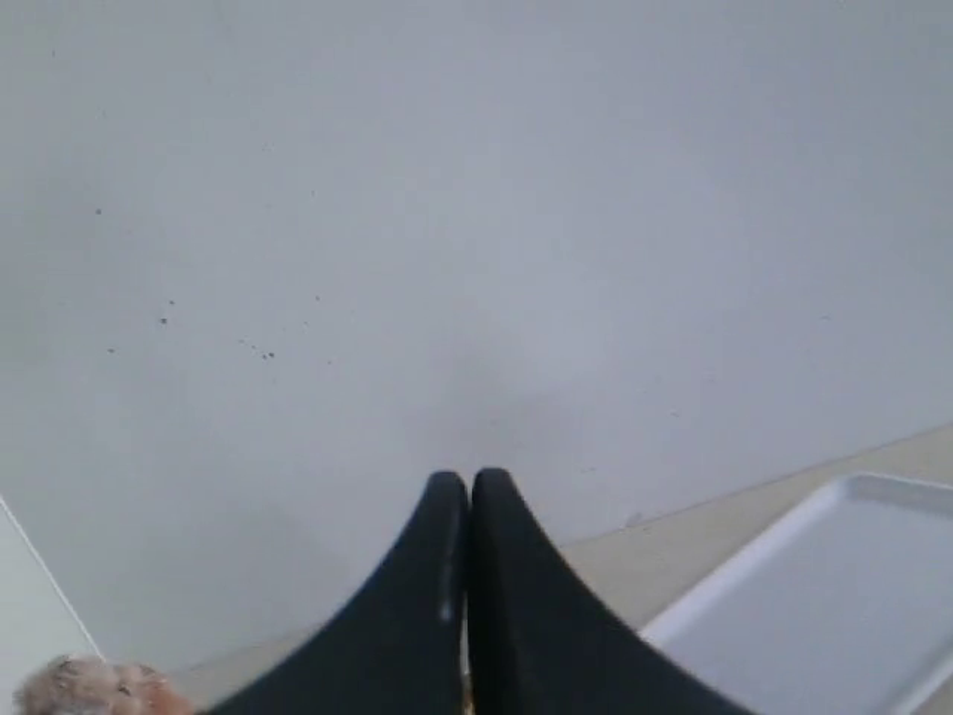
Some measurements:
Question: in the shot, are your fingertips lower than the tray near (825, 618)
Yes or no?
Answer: No

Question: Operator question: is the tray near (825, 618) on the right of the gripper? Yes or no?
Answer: Yes

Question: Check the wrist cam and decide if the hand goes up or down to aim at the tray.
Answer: down

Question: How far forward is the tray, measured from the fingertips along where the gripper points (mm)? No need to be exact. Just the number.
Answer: 274

